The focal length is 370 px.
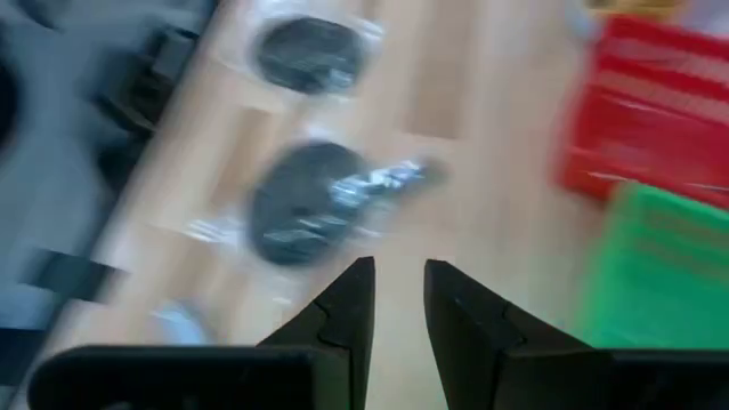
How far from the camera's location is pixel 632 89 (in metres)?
0.266

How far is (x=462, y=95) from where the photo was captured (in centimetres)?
28.9

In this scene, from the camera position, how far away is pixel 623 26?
23.9 cm

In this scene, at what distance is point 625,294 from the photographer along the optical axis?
223 mm

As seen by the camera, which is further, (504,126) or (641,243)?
(504,126)

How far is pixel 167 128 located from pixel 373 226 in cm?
18.7

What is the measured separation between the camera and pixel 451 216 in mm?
252

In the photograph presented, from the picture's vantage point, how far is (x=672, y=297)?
8.70 inches

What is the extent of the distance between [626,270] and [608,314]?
0.032m

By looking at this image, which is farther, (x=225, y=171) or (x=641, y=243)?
(x=225, y=171)

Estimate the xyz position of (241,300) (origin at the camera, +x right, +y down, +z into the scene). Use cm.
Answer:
(-8.0, 6.2, 23.8)

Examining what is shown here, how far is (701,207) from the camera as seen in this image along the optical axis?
0.606 ft

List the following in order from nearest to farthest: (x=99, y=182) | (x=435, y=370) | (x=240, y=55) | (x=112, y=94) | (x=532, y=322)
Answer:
(x=532, y=322) < (x=435, y=370) < (x=112, y=94) < (x=99, y=182) < (x=240, y=55)

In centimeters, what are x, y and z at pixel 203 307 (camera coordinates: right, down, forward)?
(-10.4, 6.7, 23.8)

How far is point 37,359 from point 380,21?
13.93 inches

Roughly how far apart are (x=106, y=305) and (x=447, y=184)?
0.802 ft

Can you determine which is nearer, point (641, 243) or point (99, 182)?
point (641, 243)

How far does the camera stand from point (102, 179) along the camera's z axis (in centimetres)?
28.3

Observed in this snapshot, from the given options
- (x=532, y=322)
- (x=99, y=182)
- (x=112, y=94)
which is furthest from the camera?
(x=99, y=182)

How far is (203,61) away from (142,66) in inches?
2.51

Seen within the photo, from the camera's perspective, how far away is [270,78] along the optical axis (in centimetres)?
30.6

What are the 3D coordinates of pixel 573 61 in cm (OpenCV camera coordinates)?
(16.7, -11.5, 29.5)

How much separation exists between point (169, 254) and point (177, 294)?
0.030m
